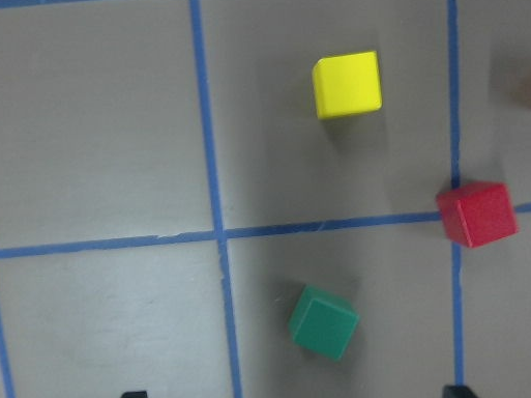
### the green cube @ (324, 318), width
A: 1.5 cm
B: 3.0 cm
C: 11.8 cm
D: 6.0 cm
D: 6.0 cm

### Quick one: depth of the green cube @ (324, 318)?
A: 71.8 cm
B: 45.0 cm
B: 45.0 cm

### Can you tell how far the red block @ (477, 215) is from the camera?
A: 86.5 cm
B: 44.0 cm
B: 44.0 cm

